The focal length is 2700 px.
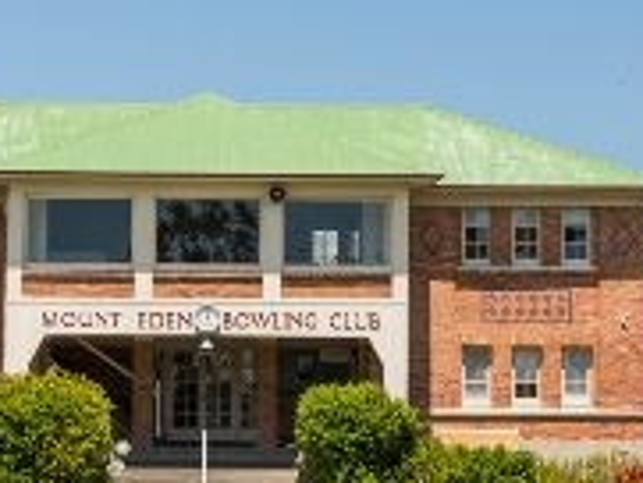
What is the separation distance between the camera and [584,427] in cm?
4762

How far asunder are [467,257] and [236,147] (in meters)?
4.60

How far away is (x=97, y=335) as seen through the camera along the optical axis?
1832 inches

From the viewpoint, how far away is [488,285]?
48.2 meters

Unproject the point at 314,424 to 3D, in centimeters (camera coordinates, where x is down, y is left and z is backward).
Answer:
(290, 11, -4270)

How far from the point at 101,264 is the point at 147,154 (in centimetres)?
210

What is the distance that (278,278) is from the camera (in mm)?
46827

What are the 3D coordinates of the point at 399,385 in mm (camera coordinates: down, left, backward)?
(2486, -1352, -46500)

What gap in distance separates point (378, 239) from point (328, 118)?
395cm

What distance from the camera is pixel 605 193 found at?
4806 cm

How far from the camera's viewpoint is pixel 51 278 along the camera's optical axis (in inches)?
1843

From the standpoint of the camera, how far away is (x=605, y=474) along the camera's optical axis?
42.7 metres

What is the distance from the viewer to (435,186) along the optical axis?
47.8 m

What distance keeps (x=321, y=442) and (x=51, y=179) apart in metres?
7.43

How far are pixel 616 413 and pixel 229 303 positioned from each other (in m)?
7.16

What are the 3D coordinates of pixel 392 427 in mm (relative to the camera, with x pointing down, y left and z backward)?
(2955, -1128, -42647)

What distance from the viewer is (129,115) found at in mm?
51134

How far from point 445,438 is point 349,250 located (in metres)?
3.72
